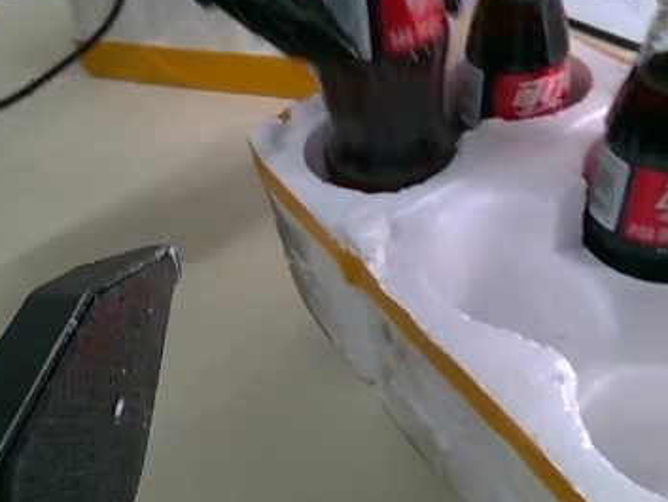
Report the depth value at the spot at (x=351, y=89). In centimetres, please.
27 centimetres
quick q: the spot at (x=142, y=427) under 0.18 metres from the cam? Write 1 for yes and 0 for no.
1
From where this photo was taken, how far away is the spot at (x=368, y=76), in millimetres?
269 millimetres
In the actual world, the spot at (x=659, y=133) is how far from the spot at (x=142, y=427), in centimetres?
22 centimetres
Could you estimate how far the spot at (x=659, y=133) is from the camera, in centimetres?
25 centimetres
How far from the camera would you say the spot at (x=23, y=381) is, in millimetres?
64 millimetres
